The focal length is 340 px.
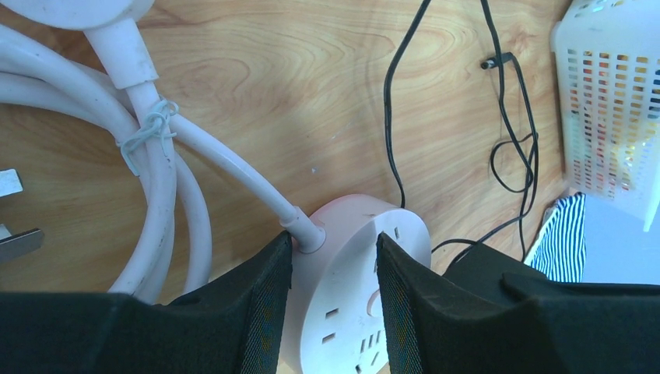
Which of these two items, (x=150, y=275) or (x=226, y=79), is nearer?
(x=150, y=275)

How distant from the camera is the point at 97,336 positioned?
3.2cm

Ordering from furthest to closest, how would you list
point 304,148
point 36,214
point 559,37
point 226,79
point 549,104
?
point 549,104
point 559,37
point 304,148
point 226,79
point 36,214

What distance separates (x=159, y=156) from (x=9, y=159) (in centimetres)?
3.8

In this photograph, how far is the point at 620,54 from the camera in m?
0.284

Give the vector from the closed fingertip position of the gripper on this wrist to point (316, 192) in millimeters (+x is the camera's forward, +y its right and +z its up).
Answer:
(16, -9, 17)

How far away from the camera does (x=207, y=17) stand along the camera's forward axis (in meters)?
0.113

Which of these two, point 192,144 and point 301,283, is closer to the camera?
point 192,144

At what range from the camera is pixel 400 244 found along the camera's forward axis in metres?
0.171

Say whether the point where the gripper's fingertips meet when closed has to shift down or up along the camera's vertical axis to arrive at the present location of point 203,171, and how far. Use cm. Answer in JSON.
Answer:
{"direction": "up", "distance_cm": 2.5}

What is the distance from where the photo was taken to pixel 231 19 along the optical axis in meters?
0.118

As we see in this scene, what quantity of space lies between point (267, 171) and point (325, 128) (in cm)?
3.6

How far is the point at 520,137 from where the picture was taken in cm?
33.9

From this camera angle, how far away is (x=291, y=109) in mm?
145

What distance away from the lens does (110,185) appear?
10.5 centimetres

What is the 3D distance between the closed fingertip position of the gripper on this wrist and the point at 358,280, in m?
0.025

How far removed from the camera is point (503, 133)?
30.8 cm

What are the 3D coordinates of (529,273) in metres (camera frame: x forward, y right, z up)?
(0.190, 0.110, -0.047)

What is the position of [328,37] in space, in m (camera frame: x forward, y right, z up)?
(0.149, -0.003, 0.068)

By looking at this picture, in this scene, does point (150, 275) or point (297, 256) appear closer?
point (150, 275)

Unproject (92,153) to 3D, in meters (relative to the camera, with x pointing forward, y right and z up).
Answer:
(0.100, -0.073, 0.011)

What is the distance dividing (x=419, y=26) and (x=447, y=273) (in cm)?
14.0

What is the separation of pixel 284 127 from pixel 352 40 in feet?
0.180

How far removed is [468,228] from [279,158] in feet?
0.715

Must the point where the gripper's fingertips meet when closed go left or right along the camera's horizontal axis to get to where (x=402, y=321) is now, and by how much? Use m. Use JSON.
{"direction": "right", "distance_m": 0.017}

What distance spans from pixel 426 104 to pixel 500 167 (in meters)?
0.152

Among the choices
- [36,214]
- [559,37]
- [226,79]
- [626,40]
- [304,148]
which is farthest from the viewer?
[559,37]
